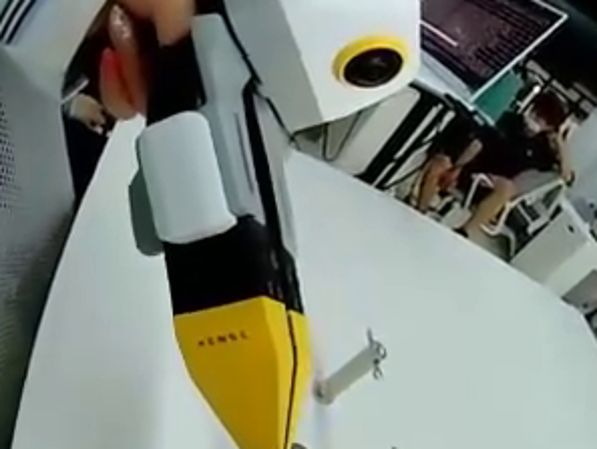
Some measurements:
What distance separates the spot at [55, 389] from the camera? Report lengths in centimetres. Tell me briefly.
About 18.8 cm.
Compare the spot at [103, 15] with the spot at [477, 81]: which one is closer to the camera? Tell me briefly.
The spot at [103, 15], by the look of it.
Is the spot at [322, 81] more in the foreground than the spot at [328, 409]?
yes
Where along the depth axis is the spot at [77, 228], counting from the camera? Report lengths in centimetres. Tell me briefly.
It's roughly 27.8 cm from the lens.
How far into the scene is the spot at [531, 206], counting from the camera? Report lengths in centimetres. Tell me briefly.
Estimated at 320.6 cm.
